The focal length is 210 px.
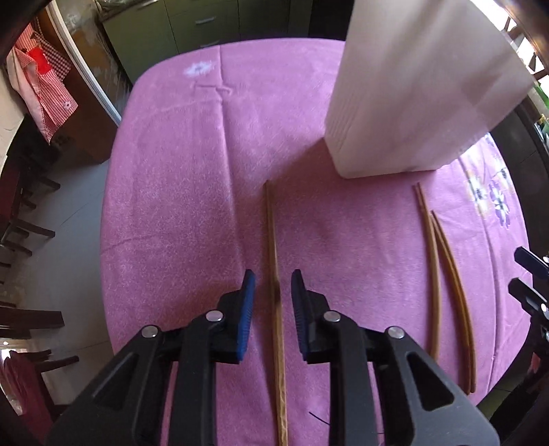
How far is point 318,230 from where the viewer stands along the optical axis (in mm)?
150

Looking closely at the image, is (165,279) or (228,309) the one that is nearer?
(228,309)

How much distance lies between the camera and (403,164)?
145mm

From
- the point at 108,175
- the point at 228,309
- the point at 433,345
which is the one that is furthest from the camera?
the point at 108,175

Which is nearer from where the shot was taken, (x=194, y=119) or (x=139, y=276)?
(x=139, y=276)

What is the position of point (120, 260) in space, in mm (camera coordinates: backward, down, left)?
(-139, 29, 124)

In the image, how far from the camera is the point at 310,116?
0.180m

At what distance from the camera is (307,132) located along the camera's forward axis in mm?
174

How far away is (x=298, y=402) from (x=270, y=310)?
78 mm

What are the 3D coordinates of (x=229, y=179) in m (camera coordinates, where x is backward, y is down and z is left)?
(-0.160, -0.035, 0.033)

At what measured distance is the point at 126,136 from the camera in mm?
175

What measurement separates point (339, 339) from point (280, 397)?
9.9 centimetres

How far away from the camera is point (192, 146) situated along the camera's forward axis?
0.169 metres

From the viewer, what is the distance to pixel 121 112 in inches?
33.46

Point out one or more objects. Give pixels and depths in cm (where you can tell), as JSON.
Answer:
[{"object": "tabletop", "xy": [192, 213], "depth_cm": 15.2}, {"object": "single chopstick", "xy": [274, 260], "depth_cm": 14.3}, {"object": "checked apron", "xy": [45, 85]}]

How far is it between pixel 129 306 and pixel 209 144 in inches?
5.95

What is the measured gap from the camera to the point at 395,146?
115mm

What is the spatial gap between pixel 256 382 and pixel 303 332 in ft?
0.277
